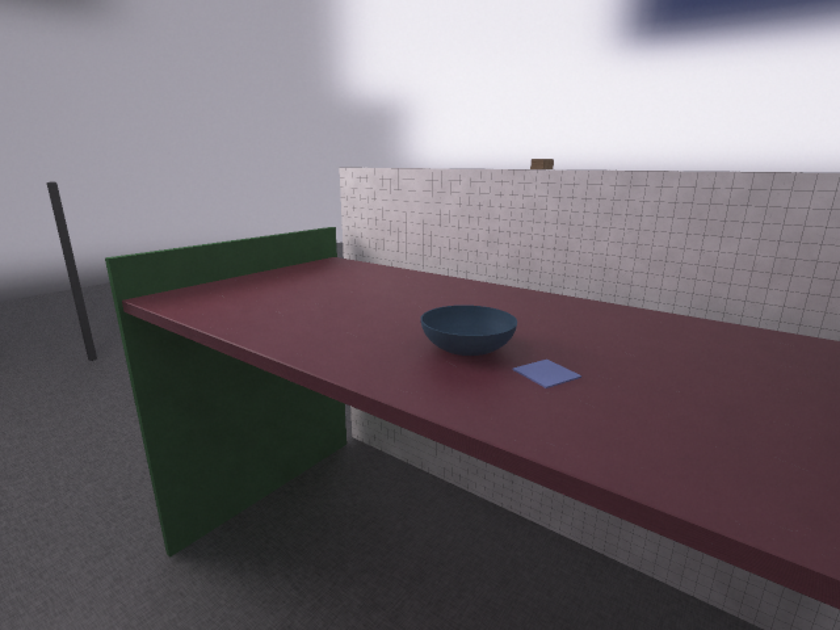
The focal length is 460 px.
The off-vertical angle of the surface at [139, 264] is 0°.
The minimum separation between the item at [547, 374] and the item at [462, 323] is 2 in.
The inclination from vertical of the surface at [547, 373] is 90°.
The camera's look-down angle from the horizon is 18°.
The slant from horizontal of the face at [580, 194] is 90°.
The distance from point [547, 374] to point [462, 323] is 9 in.
